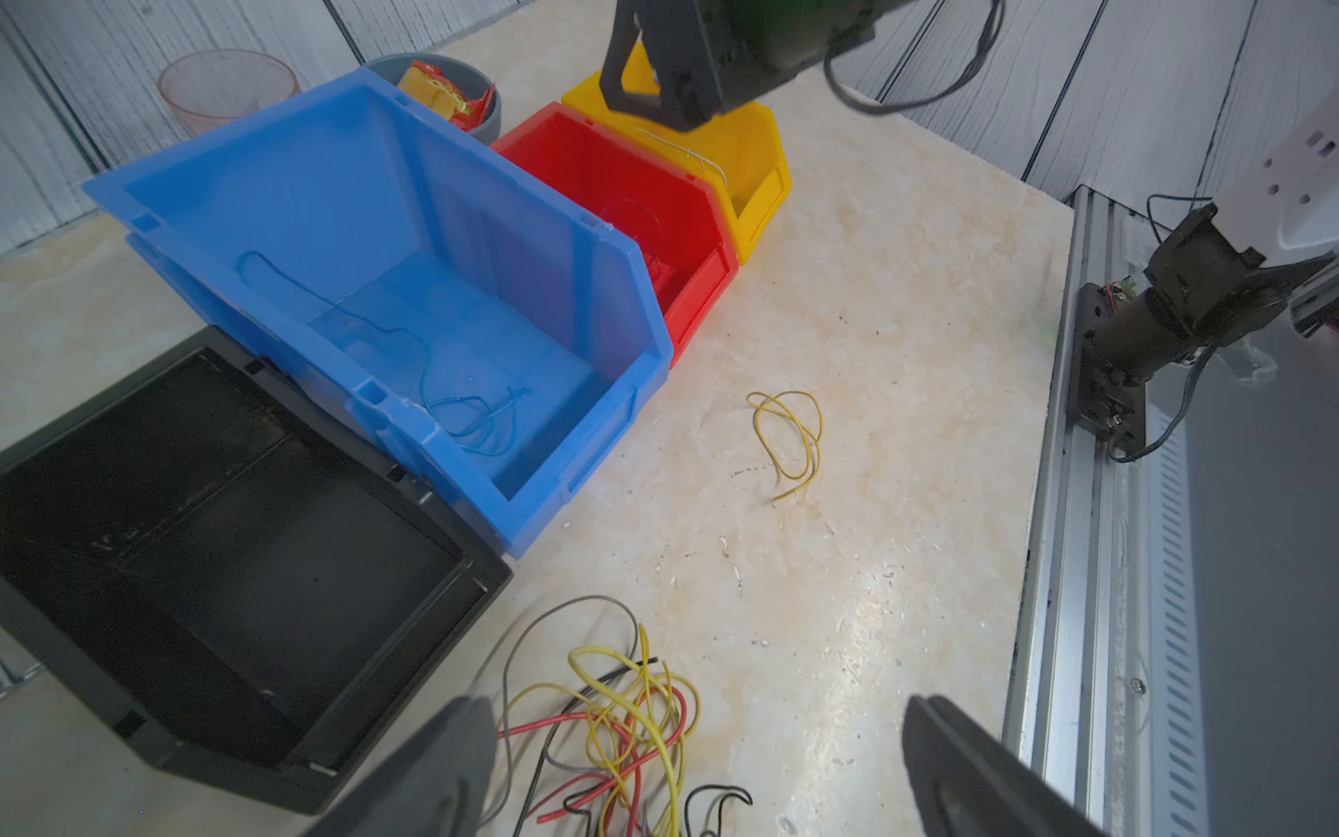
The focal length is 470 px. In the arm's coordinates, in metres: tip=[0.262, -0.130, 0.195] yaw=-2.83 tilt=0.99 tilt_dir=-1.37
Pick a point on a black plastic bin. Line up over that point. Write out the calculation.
Black plastic bin: pixel (244, 582)
Spot straight below the gripper: (628, 717)
Gap right in the picture ≈ -0.205 m
Gap up in the picture ≈ 0.058 m
Picture right, in the arm's axes = (cos(yaw), sin(yaw)) = (cos(-2.83), sin(-2.83)) = (-0.952, -0.307)
Picture up, in the arm's axes = (-sin(yaw), cos(yaw)) = (0.307, -0.952)
Move = gap right × picture right + gap up × picture up = -0.205 × (-0.952, -0.307) + 0.058 × (0.307, -0.952) = (0.213, 0.008) m
Goal = tip + move = (0.262, -0.130) + (0.213, 0.008) = (0.475, -0.122) m
Length of the move = √(0.213² + 0.008²) = 0.213 m
Already lined up (within 0.02 m)? 0.213 ≥ 0.02, so no
